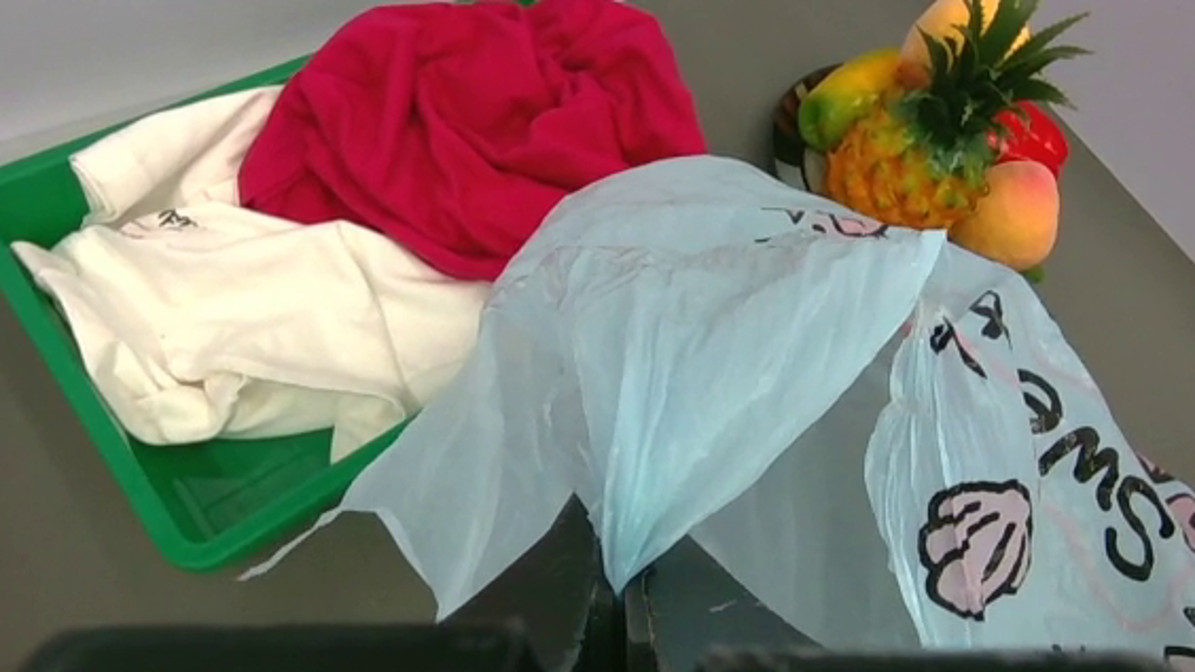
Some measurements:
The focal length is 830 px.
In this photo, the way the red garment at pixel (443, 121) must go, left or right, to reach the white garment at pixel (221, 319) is left.
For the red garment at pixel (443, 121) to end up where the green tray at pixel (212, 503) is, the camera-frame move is 108 millimeters left, 219 millimeters down and 64 millimeters back.
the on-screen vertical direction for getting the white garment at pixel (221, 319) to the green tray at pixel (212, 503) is down
